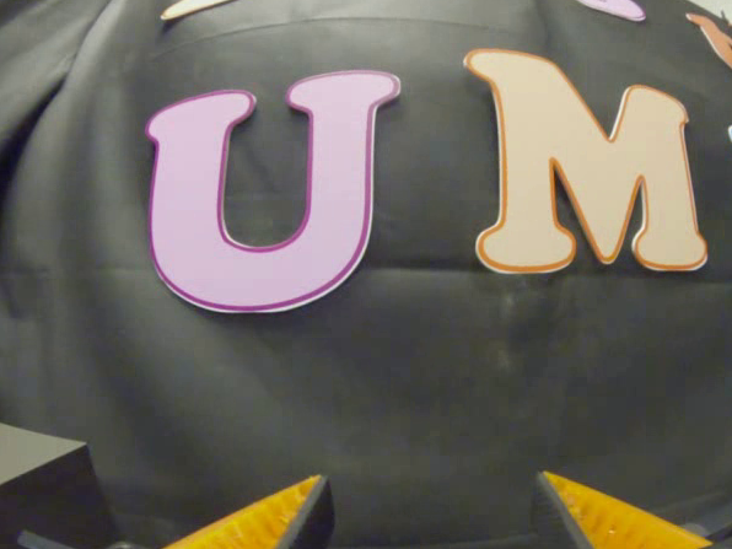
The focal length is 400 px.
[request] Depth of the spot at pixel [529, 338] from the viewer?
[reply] Approximately 15 in
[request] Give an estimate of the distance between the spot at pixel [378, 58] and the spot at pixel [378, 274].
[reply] Approximately 13 in
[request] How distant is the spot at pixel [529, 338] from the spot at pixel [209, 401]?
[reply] Approximately 14 in
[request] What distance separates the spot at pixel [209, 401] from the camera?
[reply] Approximately 16 in
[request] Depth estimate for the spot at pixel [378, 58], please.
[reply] Approximately 17 in
